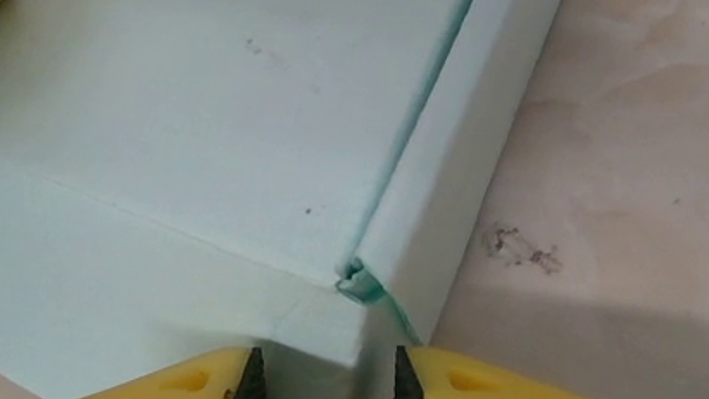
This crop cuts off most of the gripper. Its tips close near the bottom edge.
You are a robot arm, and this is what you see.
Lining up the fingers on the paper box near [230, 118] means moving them 0.015m left and 0.028m up.
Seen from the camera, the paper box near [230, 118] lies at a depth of 0.104m.
